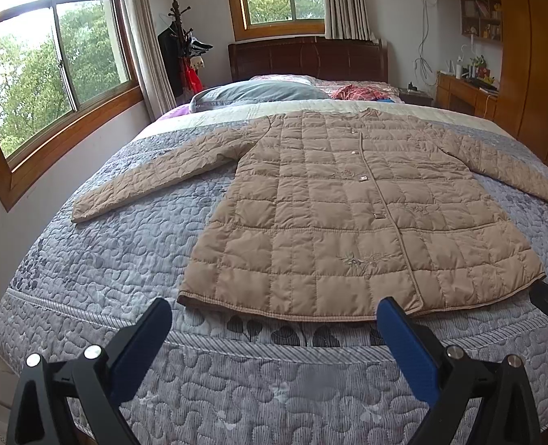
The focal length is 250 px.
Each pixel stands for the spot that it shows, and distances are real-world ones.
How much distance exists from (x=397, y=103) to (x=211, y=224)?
0.813 meters

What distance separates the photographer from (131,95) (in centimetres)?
155.8

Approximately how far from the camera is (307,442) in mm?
143

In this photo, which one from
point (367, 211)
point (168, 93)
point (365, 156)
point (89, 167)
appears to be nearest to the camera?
point (367, 211)

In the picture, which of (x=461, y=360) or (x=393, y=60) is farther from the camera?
(x=393, y=60)

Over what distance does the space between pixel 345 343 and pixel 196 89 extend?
2504 millimetres

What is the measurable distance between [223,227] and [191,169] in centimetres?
20.4

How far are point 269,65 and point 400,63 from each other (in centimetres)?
155.5

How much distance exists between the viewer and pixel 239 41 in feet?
7.567

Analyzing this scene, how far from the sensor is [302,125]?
55.9cm

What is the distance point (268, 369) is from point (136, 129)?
2.026m

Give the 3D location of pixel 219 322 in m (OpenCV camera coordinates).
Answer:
(-0.057, 0.104, 0.241)

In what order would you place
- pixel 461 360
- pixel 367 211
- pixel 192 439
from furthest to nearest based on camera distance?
pixel 367 211, pixel 192 439, pixel 461 360

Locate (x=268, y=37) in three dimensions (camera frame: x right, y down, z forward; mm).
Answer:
(-69, -2105, 2255)

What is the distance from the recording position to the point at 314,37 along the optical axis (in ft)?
7.067

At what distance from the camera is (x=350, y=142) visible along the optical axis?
475 mm

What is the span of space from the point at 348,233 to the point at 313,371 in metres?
0.163

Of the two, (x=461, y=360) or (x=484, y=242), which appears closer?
(x=461, y=360)

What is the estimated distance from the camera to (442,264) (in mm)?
235

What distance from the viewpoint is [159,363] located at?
0.206 metres

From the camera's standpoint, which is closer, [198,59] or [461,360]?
[461,360]

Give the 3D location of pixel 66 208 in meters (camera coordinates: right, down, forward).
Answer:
(-0.531, -0.043, 0.473)

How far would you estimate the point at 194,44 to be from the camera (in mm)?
1841
